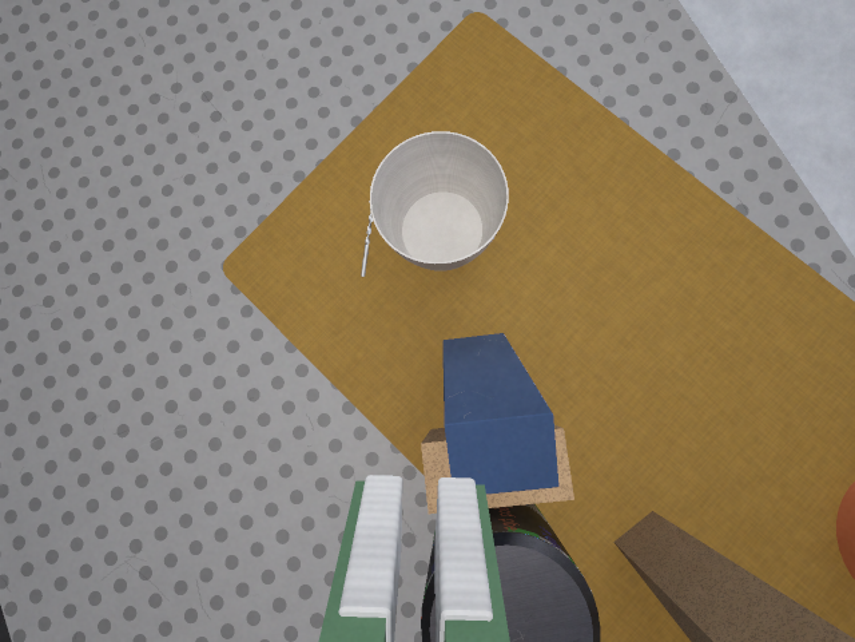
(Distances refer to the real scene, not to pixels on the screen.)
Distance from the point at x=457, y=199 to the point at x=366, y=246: 7.3 centimeters
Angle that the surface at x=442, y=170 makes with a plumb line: 13°
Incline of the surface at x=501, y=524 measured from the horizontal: 90°
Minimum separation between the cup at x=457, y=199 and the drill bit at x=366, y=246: 2.0 centimeters
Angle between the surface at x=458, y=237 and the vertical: 90°
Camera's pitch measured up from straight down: 9°
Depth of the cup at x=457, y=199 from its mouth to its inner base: 5.8 centimeters
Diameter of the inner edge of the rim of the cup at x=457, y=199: 7.9 centimeters
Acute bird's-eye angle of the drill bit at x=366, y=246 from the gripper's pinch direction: 85°
